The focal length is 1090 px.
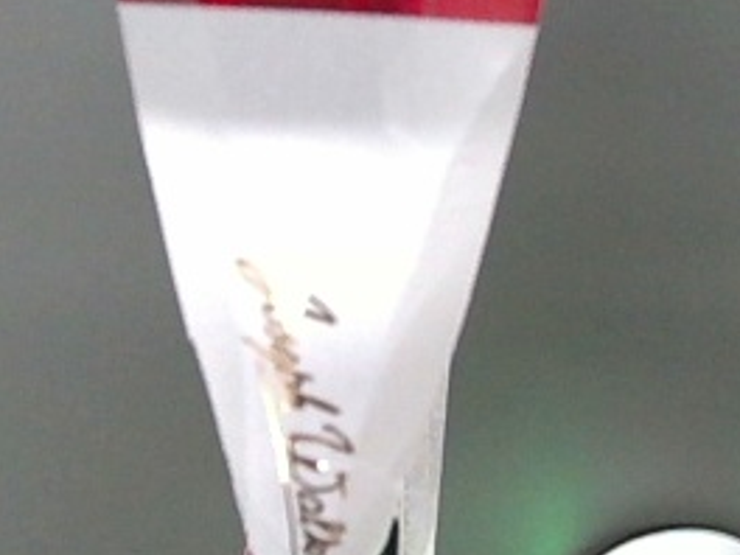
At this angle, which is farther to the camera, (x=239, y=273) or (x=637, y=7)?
(x=637, y=7)

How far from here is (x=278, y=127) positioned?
119 millimetres

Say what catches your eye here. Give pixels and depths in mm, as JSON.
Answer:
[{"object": "red cookie box", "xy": [323, 203], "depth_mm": 119}]

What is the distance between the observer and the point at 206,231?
0.394 feet

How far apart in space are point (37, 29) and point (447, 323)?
0.467 m

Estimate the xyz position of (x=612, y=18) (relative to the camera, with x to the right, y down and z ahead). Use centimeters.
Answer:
(12.3, -13.2, 54.1)

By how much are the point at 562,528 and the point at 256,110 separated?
656mm

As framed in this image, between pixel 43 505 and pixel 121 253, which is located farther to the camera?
pixel 43 505

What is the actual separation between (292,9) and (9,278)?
541 millimetres

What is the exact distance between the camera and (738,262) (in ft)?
2.037

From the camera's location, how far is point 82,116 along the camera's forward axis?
0.568 meters

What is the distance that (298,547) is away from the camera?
121 millimetres

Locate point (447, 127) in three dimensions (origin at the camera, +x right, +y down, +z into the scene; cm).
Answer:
(0.9, -1.7, 11.9)

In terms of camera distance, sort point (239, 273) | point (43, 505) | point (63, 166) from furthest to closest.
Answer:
point (43, 505) > point (63, 166) > point (239, 273)

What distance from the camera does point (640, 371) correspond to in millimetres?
662

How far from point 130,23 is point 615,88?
47.5 centimetres

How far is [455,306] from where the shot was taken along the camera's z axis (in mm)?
124

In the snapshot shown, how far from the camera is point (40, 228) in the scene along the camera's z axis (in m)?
0.603
